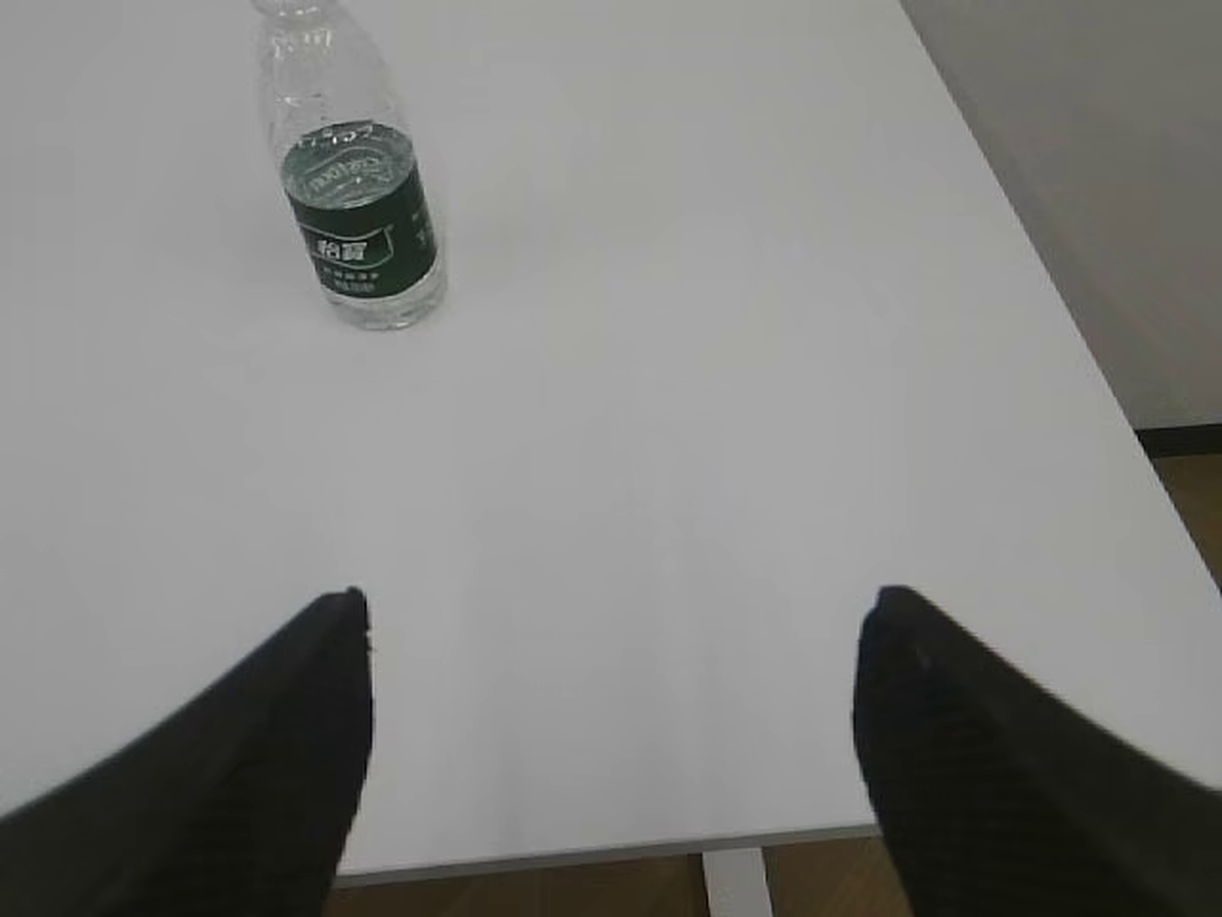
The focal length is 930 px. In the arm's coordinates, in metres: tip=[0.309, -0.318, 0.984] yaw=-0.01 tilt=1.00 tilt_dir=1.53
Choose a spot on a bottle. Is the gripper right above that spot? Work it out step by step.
Bottle: pixel (329, 106)
Going straight down, the gripper lands at: (559, 871)
Offset right in the image ≈ -0.098 m
Offset up in the image ≈ 0.267 m
Image right, in the arm's axes = (cos(yaw), sin(yaw)) = (cos(-0.01), sin(-0.01)) = (1.000, -0.010)
Image up, in the arm's axes = (-sin(yaw), cos(yaw)) = (0.010, 1.000)
Move = offset right × image right + offset up × image up = -0.098 × (1.000, -0.010) + 0.267 × (0.010, 1.000) = (-0.095, 0.268) m
Target = tip + move = (0.309, -0.318) + (-0.095, 0.268) = (0.214, -0.050) m
Length of the move = √((-0.095)² + 0.268²) = 0.284 m
Lined up (within 0.02 m)? 0.284 ≥ 0.02, so no
